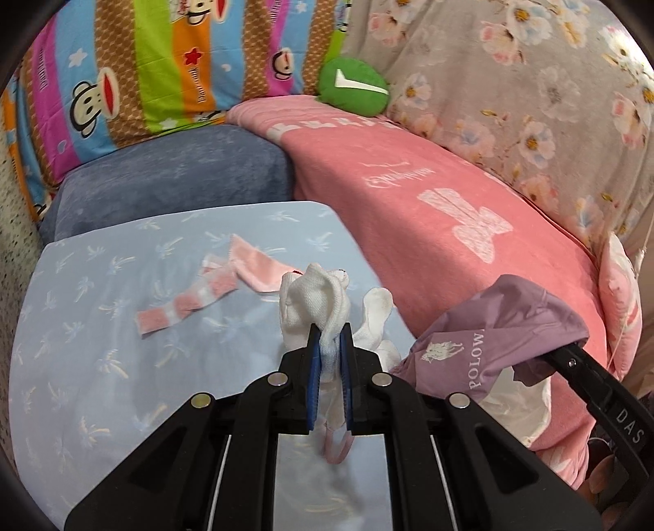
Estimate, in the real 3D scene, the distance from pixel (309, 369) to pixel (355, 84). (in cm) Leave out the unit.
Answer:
123.5
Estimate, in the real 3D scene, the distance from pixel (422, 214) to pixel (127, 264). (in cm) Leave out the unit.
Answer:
53.9
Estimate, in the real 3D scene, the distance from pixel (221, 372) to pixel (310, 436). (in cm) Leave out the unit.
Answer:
11.8
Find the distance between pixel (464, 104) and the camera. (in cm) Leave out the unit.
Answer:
76.1
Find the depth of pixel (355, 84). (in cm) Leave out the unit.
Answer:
93.9
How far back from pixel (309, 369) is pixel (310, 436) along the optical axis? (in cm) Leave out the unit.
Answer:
12.7
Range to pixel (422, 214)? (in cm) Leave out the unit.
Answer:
46.8
